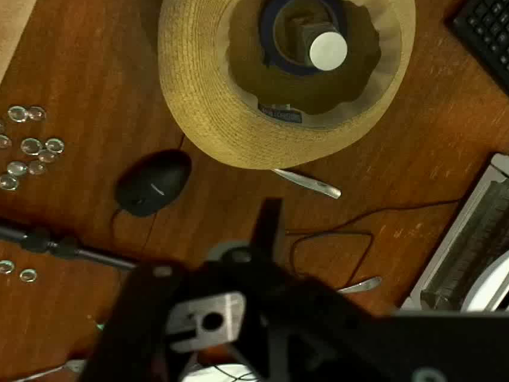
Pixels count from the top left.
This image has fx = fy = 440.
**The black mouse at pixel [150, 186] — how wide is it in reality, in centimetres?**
6.6

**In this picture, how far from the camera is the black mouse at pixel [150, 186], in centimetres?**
56.1

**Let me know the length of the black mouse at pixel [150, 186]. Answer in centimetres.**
10.6

